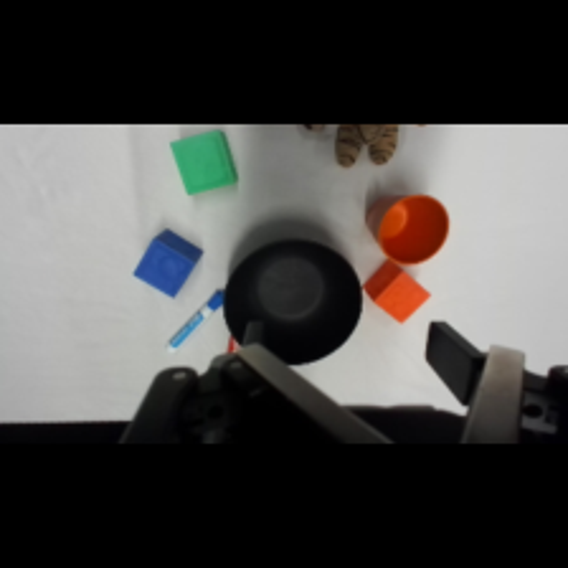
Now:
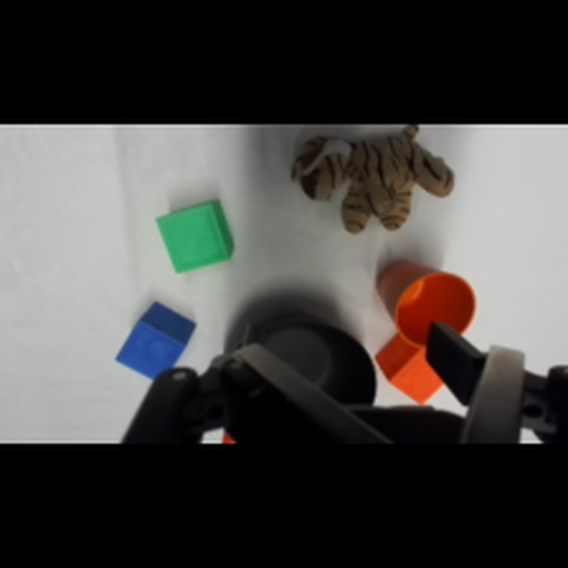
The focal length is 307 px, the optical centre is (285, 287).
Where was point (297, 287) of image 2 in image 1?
[294, 218]
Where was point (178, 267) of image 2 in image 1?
[189, 189]
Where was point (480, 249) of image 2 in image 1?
[459, 185]
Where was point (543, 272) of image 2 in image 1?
[515, 209]
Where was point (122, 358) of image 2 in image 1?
[139, 273]
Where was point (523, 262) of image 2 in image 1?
[497, 198]
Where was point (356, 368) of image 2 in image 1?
[345, 291]
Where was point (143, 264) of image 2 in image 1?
[156, 193]
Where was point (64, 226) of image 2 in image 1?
[85, 155]
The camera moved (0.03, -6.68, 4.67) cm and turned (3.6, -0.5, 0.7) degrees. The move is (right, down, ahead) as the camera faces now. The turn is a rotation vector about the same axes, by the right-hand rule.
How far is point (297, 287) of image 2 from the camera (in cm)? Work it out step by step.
Match in image 1: (294, 218)
Lens distortion: small
Without the rotation = (294, 218) rotated by (-3.6, 0.5, -0.7) degrees = (296, 238)
Shift in y = 238 - 287 = -49 px
Pixels from centre = 238 - 287 = -49 px
Depth = (focal length · move down - pixels from centre · move ahead) / shift = (307 · (-6.68) - (-49) · 4.67) / (-49) = (-2050.76 - (-228.83)) / (-49) = -1821.93 / (-49) = 37.2 cm
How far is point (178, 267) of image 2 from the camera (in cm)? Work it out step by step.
Match in image 1: (189, 189)
Lens distortion: small
Without the rotation = (189, 189) rotated by (-3.6, 0.5, -0.7) degrees = (193, 211)
Shift in y = 211 - 267 = -56 px
Pixels from centre = 211 - 287 = -76 px
Depth = (focal length · move down - pixels from centre · move ahead) / shift = (307 · (-6.68) - (-76) · 4.67) / (-56) = (-2050.76 - (-354.92)) / (-56) = -1695.84 / (-56) = 30.3 cm
